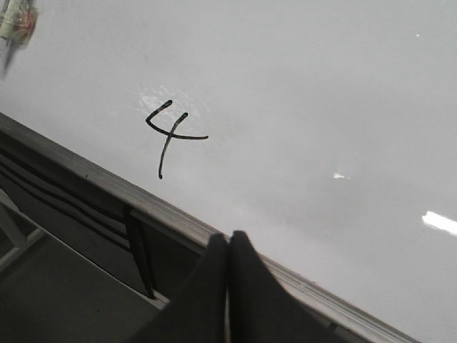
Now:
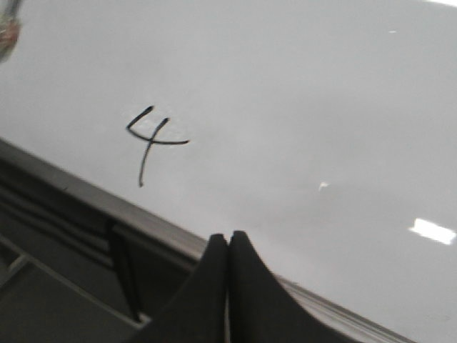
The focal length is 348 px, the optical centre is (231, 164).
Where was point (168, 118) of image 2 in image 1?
[187, 113]
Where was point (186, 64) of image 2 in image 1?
[208, 56]
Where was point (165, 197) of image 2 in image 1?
[184, 191]
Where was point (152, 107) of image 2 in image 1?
[171, 101]
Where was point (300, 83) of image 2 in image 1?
[328, 81]
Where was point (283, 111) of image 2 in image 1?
[308, 109]
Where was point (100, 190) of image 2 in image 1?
[119, 180]
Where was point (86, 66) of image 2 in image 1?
[105, 53]
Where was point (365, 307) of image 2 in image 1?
[384, 311]
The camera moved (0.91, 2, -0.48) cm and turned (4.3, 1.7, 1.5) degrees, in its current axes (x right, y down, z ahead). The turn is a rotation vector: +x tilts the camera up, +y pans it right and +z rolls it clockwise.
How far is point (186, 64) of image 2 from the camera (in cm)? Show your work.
Match in image 1: (208, 56)
Lens distortion: small
Without the rotation = (208, 56) rotated by (-4.3, -1.7, -1.5) degrees = (196, 85)
Disparity in y = 85 - 64 = 21 px
Pixels from centre = 85 - 164 = -79 px
Depth = (focal length · move down - pixels from centre · move ahead) / disparity = (348 · 2 - (-79) · (-0.48)) / 21 = (696 - 37.92) / 21 = 658.08 / 21 = 31.3 cm
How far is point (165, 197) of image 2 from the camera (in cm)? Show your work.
Match in image 1: (184, 191)
Lens distortion: small
Without the rotation = (184, 191) rotated by (-4.3, -1.7, -1.5) degrees = (174, 219)
Disparity in y = 219 - 197 = 22 px
Pixels from centre = 219 - 164 = 55 px
Depth = (focal length · move down - pixels from centre · move ahead) / disparity = (348 · 2 - 55 · (-0.48)) / 22 = (696 - (-26.4)) / 22 = 722.4 / 22 = 32.8 cm
